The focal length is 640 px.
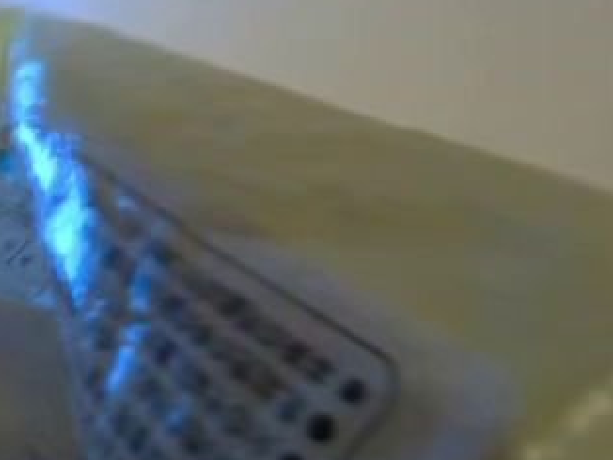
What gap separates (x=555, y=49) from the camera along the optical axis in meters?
0.22

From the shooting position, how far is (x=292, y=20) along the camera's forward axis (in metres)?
0.21

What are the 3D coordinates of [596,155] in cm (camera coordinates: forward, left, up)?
(24.1, -10.1, 2.7)

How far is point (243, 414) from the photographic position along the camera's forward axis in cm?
6.1

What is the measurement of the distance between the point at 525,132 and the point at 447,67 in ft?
0.13

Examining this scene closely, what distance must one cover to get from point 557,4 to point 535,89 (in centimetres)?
2.9

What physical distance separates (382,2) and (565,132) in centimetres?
8.0

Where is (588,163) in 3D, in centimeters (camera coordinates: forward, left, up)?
(24.4, -9.9, 2.4)

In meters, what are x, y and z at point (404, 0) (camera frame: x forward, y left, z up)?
(0.207, -0.031, 0.074)

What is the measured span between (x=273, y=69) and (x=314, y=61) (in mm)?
15

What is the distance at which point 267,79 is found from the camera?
228 millimetres

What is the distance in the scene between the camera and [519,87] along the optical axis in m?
0.23

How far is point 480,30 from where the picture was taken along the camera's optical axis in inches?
8.36

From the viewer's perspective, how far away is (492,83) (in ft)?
0.74

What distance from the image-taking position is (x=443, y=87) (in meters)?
0.23

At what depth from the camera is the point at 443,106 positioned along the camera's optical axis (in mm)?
231
